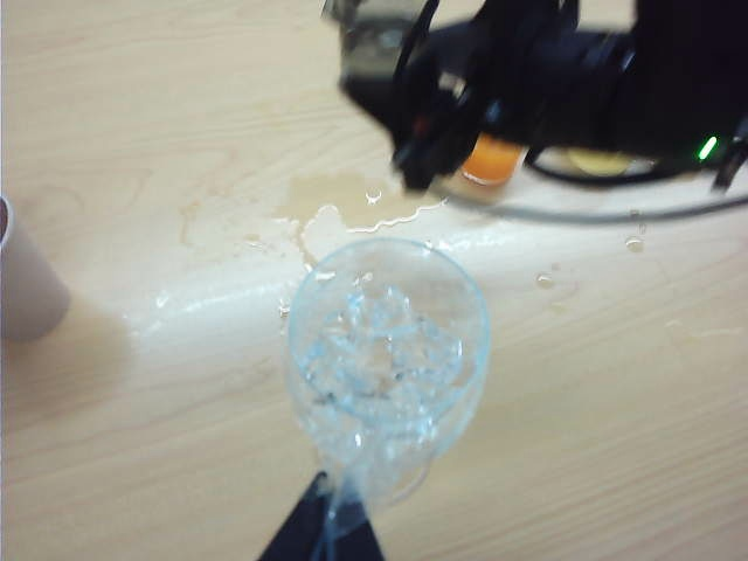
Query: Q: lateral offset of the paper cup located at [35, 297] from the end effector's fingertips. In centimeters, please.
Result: left: 21.8
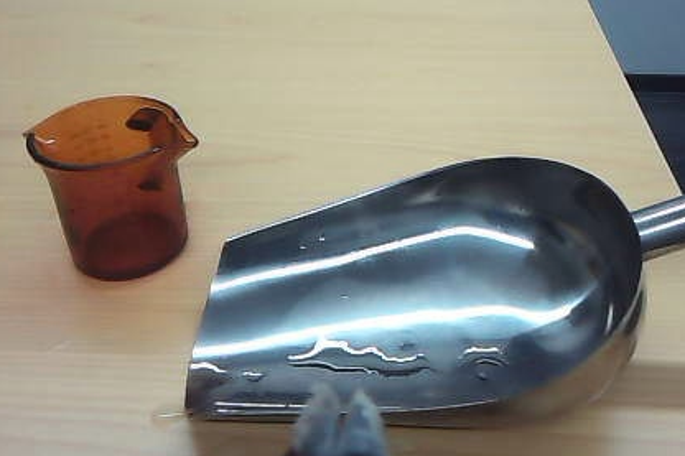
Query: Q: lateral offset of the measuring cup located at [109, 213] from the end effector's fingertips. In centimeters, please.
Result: left: 11.8
